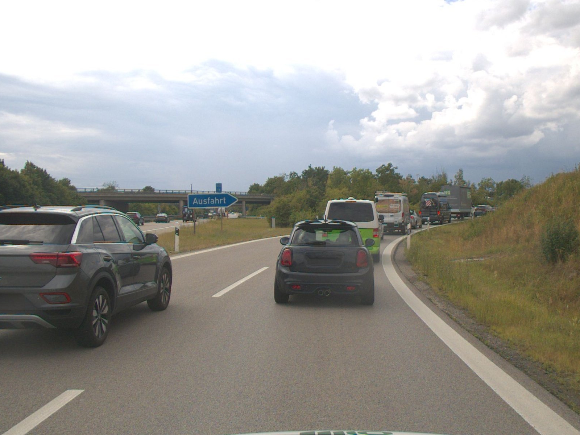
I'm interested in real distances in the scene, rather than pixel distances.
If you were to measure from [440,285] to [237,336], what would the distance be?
664 centimetres

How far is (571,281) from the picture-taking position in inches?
537

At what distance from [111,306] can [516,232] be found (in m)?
18.6

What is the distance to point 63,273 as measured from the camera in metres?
5.76

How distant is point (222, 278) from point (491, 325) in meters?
7.07

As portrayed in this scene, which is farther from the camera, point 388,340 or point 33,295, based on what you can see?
point 388,340

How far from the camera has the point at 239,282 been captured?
13154 mm

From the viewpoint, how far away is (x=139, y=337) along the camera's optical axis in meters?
7.34

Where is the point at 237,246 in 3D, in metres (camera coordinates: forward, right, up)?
(25.30, -2.27, -1.20)

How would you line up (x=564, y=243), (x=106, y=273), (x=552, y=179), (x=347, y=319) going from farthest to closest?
(x=552, y=179), (x=564, y=243), (x=347, y=319), (x=106, y=273)

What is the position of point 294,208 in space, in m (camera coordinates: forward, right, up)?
(73.54, 0.60, 1.09)

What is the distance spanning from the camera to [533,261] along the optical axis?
16570 mm

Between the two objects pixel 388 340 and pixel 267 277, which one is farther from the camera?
pixel 267 277

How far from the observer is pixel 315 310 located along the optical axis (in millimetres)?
9399

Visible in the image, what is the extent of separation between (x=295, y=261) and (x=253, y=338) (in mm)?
2437

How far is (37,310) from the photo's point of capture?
5.49 meters

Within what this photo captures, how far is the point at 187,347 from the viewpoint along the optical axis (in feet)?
22.4

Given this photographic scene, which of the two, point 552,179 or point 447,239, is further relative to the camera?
point 447,239

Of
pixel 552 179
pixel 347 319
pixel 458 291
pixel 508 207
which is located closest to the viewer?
pixel 347 319

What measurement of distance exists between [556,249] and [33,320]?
553 inches

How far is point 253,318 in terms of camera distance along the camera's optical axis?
28.3 ft

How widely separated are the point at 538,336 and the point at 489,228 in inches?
910

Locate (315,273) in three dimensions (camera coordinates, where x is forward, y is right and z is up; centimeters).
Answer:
(971, 42, -88)
